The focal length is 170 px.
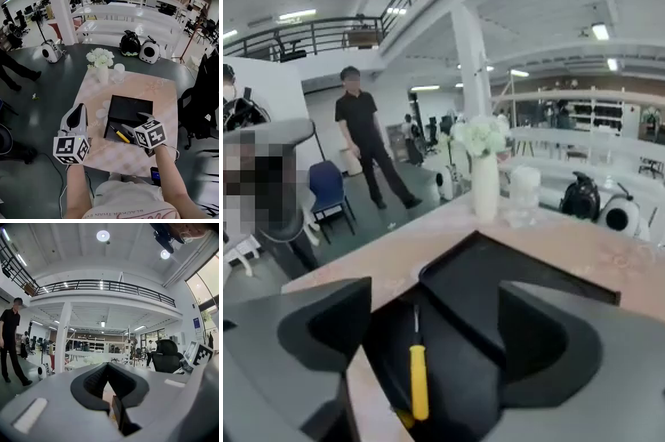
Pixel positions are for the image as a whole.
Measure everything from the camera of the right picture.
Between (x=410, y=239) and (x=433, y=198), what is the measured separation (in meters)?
1.97

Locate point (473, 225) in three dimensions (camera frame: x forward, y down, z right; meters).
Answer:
(0.488, 0.014, 0.084)

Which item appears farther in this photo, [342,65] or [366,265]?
[342,65]

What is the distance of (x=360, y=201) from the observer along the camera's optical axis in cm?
264.6

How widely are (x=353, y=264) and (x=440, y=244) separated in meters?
0.23

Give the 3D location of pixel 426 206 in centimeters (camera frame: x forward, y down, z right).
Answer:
(223.5, -19.2, -22.4)

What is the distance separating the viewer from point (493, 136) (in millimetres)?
340

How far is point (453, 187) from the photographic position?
209.1cm

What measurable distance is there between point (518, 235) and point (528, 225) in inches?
1.84

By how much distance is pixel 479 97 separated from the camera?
5.453 ft

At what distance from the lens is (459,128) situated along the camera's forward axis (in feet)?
1.15

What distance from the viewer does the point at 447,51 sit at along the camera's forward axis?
2882 millimetres

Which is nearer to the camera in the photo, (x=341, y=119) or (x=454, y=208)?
(x=454, y=208)

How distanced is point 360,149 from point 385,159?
317 mm

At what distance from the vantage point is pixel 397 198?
2.56 metres

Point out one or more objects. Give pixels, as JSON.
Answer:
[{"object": "box", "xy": [484, 267]}, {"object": "screwdriver", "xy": [418, 377]}]

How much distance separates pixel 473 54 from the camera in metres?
1.37

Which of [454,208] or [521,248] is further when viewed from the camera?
[454,208]
